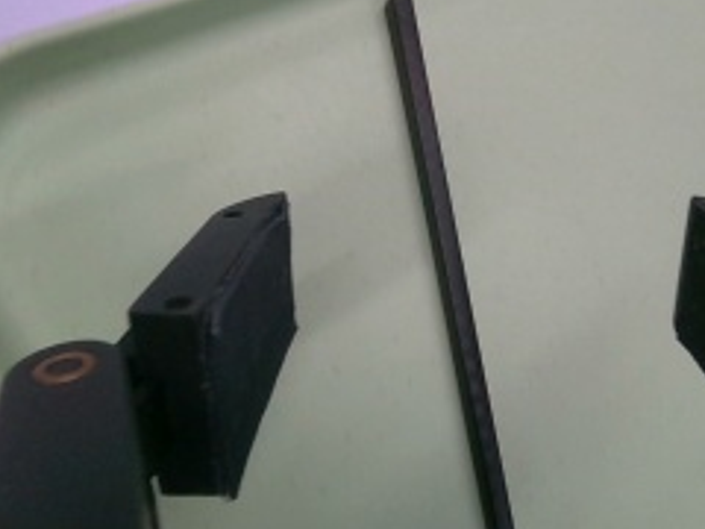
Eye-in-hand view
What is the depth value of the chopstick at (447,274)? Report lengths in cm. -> 14.8
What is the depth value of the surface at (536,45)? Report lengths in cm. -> 18.0
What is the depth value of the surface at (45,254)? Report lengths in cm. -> 12.4
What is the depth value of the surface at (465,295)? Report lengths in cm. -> 14.8
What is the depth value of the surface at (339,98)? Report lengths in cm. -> 15.3
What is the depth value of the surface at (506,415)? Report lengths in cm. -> 14.5
